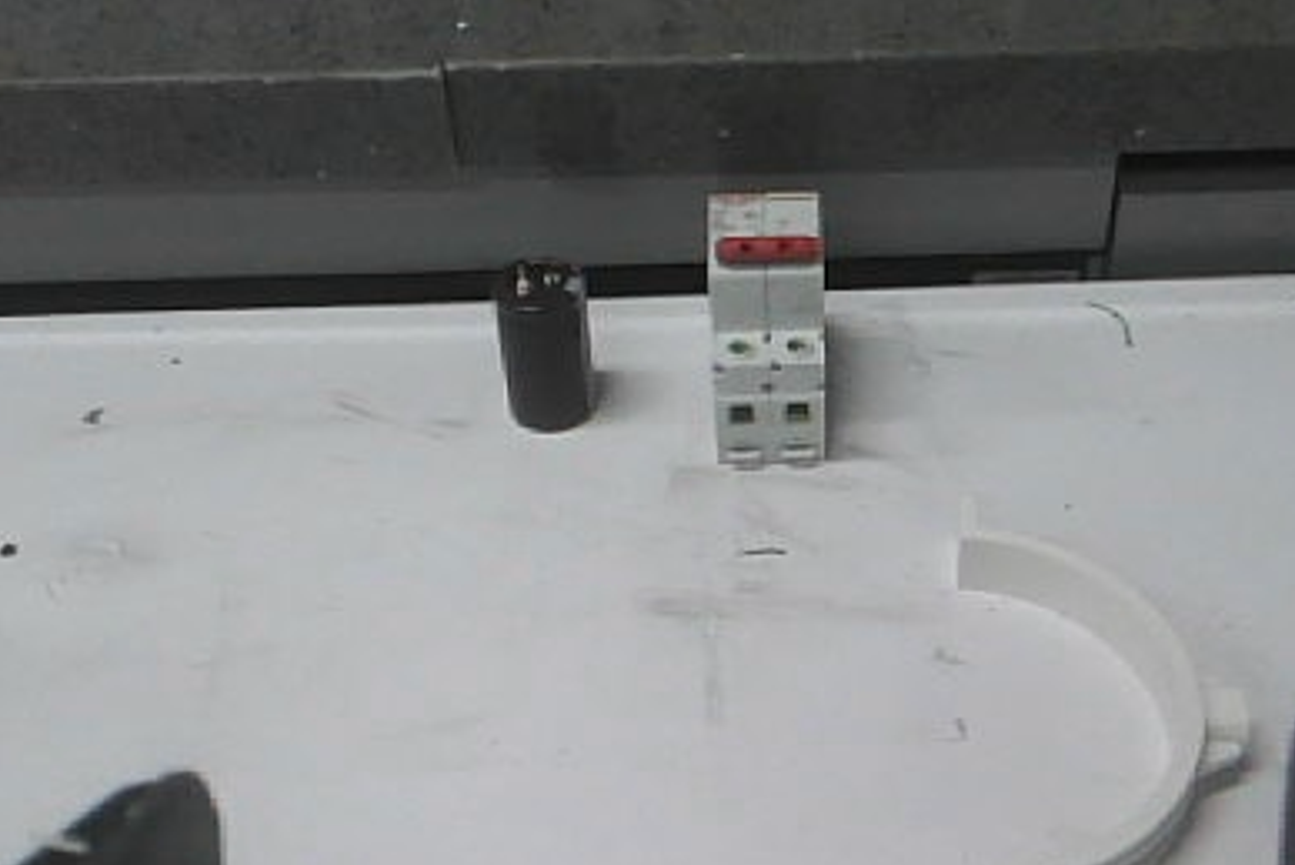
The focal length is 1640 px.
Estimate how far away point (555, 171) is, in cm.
55.3
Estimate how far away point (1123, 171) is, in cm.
57.2
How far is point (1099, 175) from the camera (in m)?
0.57
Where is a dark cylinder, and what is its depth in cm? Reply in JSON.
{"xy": [539, 295], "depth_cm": 51.1}
